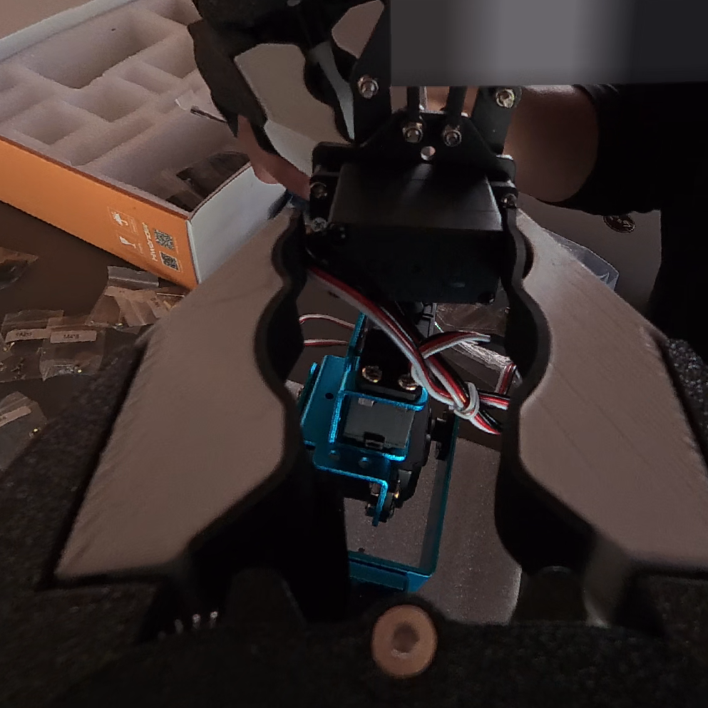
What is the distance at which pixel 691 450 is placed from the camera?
73mm

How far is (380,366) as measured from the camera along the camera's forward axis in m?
0.165

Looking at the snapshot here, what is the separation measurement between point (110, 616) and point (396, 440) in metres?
0.118

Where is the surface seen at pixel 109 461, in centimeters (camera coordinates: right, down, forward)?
(-3.0, 1.2, 7.9)

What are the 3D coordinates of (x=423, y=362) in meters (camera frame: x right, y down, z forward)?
(0.019, 0.000, 0.150)

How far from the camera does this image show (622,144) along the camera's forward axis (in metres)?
0.357

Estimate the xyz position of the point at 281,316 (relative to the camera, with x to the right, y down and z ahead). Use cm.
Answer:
(-1.2, -0.8, 10.2)

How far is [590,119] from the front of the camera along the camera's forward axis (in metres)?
0.355

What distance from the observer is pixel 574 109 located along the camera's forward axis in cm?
35.4

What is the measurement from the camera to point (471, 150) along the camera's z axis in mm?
137

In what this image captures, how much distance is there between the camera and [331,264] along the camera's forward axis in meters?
0.133

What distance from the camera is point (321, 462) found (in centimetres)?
18.7

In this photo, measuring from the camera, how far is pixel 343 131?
0.187m
